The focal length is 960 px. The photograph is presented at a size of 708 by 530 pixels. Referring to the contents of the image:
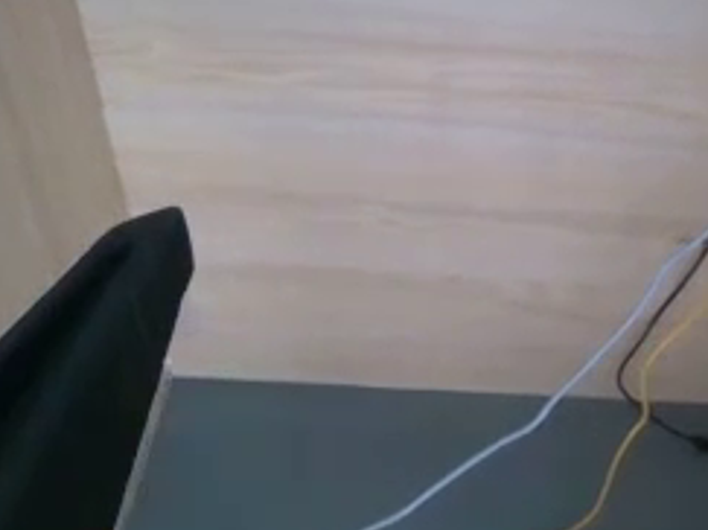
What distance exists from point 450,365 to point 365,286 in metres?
0.16

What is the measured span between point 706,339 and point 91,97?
0.72m

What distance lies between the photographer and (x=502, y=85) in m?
0.92

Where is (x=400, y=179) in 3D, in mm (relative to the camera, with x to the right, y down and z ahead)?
(51, -86, 1015)

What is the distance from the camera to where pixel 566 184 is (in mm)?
992

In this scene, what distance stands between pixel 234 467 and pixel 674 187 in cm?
59.7

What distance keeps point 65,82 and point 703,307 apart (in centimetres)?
70.3

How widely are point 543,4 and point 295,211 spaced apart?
1.150ft

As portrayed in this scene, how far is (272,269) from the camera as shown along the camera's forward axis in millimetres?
1127

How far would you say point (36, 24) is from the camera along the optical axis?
0.84 m

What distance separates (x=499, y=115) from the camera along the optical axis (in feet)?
3.09

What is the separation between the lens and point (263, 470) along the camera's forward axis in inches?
46.31

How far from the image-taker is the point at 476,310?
113.5cm

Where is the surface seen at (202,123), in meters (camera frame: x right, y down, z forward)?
(-0.142, -0.136, 0.995)

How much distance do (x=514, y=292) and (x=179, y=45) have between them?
44.7 centimetres

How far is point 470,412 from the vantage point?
1208 millimetres

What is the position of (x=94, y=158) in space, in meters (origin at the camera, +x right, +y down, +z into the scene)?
(-0.237, -0.098, 0.973)

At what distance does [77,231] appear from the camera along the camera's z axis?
3.124 feet
